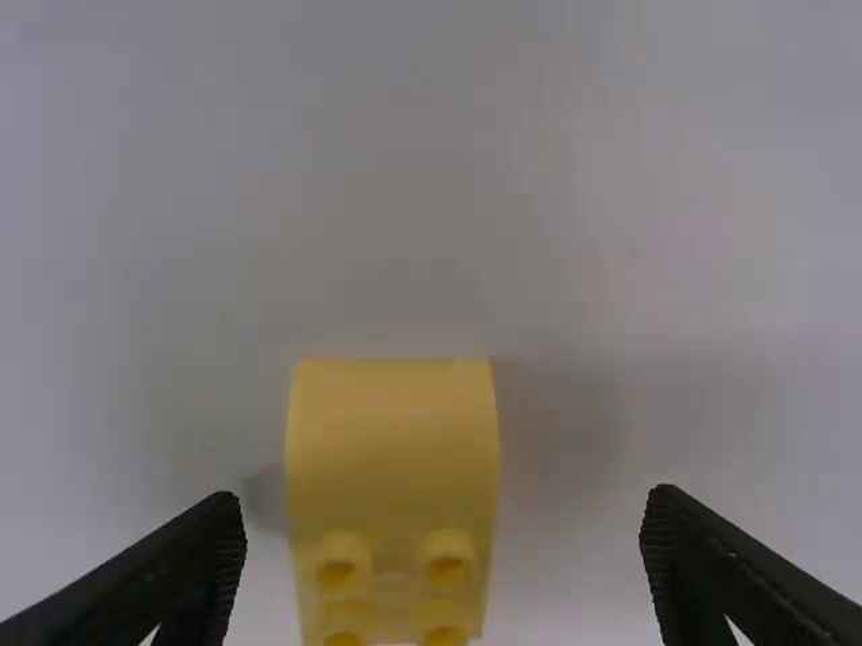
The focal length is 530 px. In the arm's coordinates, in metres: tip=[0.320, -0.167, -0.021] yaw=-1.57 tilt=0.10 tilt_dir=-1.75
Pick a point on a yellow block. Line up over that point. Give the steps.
Yellow block: pixel (392, 446)
Spot straight below the gripper: (445, 518)
Offset right in the image ≈ -0.008 m
Offset up in the image ≈ 0.023 m
Image right, in the arm's axes = (cos(yaw), sin(yaw)) = (cos(-1.57), sin(-1.57)) = (0.001, -1.000)
Image up, in the arm's axes = (-sin(yaw), cos(yaw)) = (1.000, 0.001)
Move = offset right × image right + offset up × image up = -0.008 × (0.001, -1.000) + 0.023 × (1.000, 0.001) = (0.023, 0.008) m
Target = tip + move = (0.320, -0.167) + (0.023, 0.008) = (0.343, -0.159) m
Length of the move = √(0.023² + 0.008²) = 0.024 m
Lined up already (within 0.02 m)? 0.024 ≥ 0.02, so no
